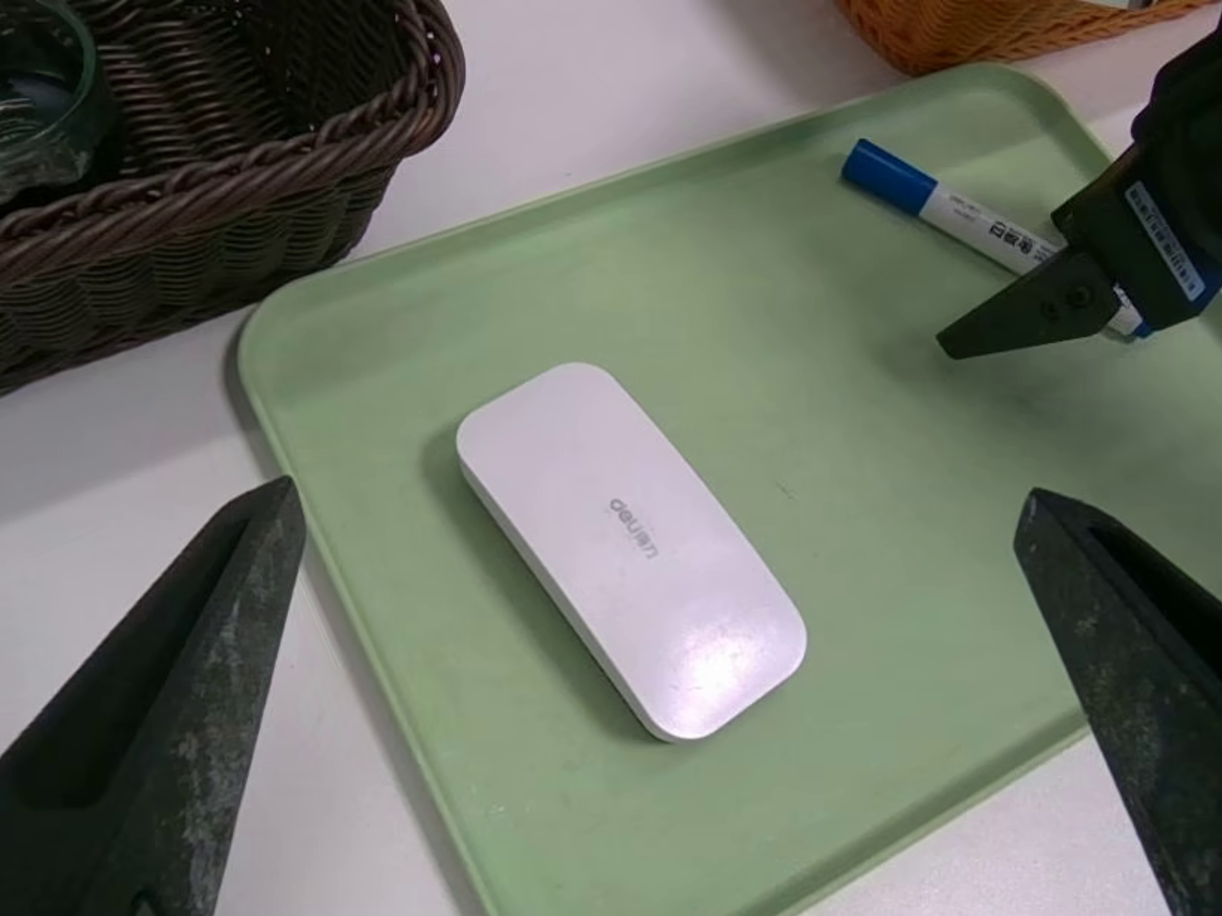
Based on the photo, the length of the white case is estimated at 0.128 m.
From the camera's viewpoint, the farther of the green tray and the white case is the green tray.
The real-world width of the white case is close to 0.061 m.
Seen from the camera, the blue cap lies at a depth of 0.398 m.
